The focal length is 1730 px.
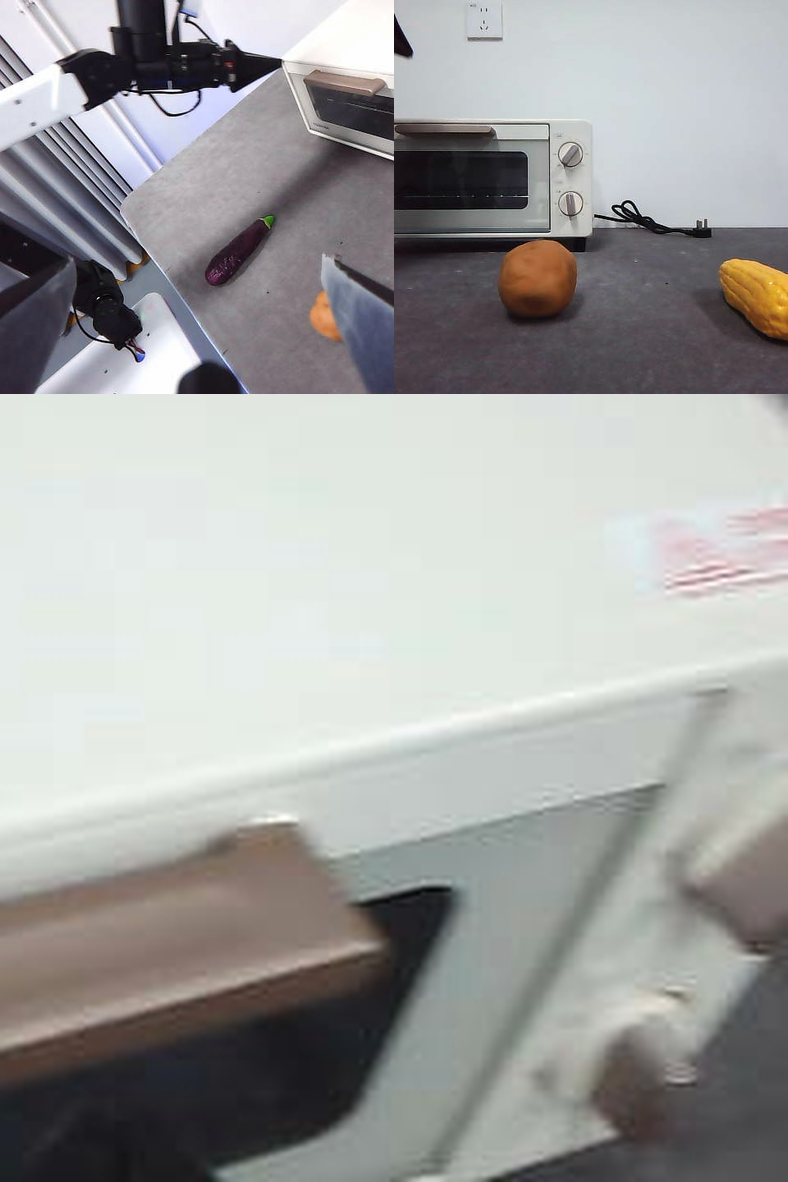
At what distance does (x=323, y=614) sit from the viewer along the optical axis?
0.917ft

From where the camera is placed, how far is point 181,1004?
237mm

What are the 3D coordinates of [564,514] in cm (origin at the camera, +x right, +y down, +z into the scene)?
(2.9, -4.8, 31.6)

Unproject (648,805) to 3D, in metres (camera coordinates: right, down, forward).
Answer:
(0.046, 0.003, 0.329)

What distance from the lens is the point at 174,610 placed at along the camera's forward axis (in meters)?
0.271

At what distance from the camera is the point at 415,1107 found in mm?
389

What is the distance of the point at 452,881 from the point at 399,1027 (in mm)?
53

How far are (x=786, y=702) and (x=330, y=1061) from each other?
4.38 inches

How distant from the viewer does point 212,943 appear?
0.244 m

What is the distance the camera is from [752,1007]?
53.8 cm

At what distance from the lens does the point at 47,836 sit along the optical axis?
0.777ft

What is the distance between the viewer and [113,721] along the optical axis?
25.0 centimetres

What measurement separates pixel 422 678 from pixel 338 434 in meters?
0.063

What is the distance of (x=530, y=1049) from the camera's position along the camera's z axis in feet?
1.267

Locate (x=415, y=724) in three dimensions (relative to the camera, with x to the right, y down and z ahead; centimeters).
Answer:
(0.3, -1.0, 26.9)
